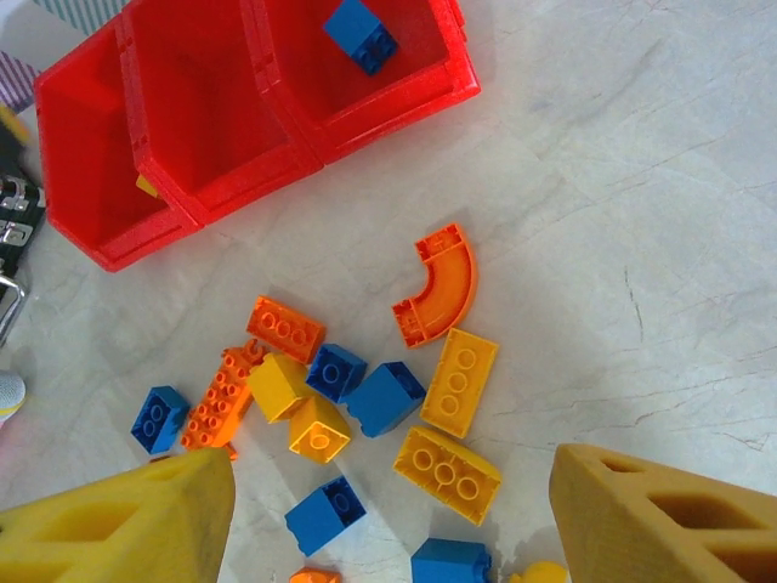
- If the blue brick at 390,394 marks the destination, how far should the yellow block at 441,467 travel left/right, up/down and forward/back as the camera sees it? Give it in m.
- 0.03 m left, 0.04 m up, 0.01 m forward
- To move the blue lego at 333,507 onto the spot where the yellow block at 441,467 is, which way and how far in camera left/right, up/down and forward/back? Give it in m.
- 0.07 m right, 0.03 m up, 0.02 m back
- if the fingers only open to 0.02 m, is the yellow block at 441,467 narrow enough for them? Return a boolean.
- false
